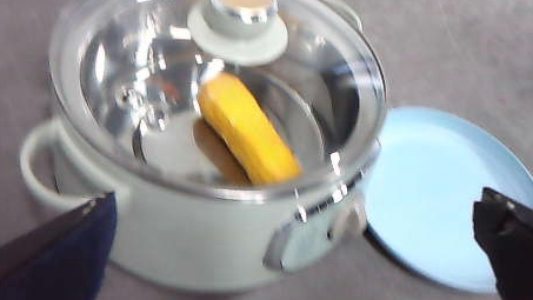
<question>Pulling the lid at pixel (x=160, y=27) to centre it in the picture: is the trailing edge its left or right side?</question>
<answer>left</answer>
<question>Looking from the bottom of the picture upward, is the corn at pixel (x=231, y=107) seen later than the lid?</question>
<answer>no</answer>
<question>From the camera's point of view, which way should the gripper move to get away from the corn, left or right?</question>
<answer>right</answer>
